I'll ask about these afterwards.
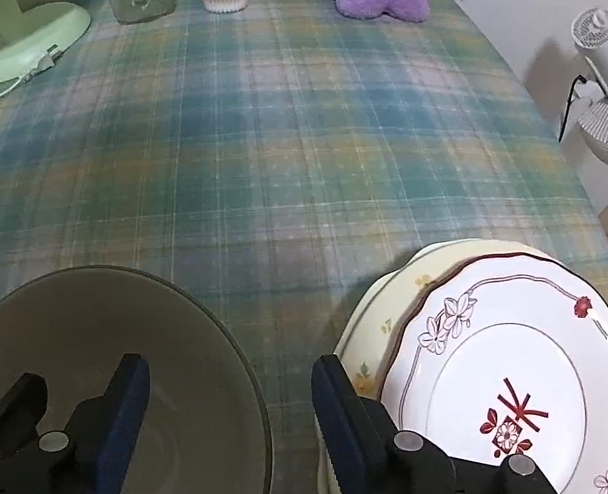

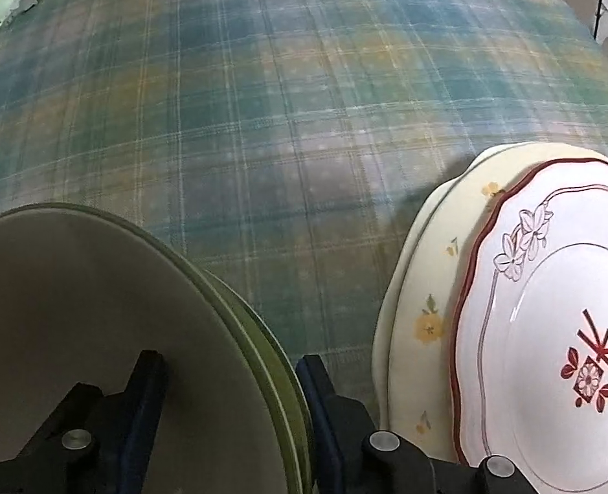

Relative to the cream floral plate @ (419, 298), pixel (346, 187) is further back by 6.3 cm.
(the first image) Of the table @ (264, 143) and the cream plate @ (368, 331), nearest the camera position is the cream plate.
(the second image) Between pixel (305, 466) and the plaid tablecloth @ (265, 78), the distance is 21.8 cm.
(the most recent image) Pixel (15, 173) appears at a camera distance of 21.1 cm.
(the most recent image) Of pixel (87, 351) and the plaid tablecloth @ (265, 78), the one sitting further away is the plaid tablecloth @ (265, 78).
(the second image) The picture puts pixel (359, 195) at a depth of 20.3 cm.
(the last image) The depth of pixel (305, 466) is 7.7 cm.
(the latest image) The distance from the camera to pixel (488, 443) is 11.9 cm.
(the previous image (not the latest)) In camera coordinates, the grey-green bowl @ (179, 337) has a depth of 12.4 cm.
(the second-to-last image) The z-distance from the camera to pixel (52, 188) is 26.9 cm.
